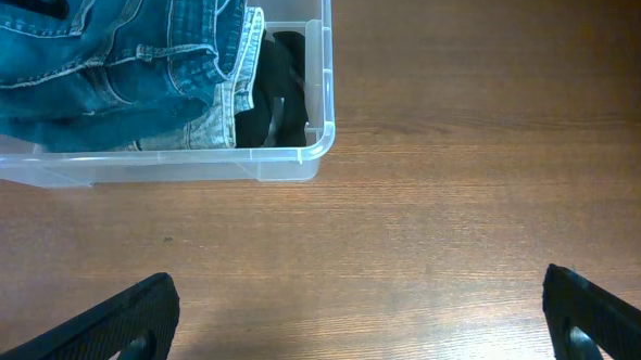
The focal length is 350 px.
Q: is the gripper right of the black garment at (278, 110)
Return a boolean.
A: true
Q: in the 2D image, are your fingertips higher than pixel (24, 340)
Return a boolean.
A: true
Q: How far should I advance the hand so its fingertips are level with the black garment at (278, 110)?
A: approximately 0.304 m
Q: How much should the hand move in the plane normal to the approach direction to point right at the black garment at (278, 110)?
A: left: 0.074 m, down: 0.036 m
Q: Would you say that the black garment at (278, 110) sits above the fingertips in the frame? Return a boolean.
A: true
